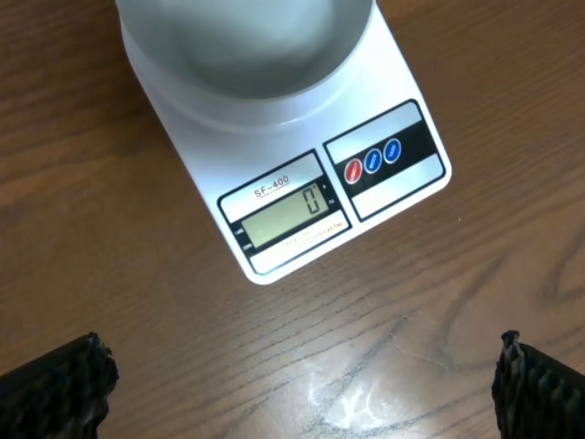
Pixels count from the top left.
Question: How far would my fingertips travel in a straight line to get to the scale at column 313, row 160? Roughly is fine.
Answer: 17 cm

